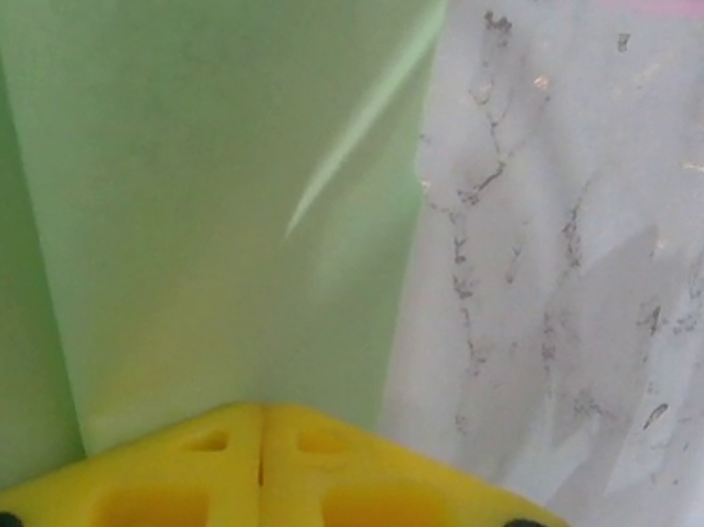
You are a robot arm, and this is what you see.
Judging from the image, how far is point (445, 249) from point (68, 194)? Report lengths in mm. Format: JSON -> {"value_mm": 62}
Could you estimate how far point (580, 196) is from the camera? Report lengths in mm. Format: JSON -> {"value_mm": 139}
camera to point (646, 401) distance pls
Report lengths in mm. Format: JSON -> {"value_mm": 212}
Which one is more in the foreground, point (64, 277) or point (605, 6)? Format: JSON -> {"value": "point (64, 277)"}
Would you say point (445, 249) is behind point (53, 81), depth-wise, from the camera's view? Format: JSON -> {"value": true}
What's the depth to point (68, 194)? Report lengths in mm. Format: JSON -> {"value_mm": 64}
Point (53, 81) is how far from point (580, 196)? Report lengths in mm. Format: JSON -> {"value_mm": 104}
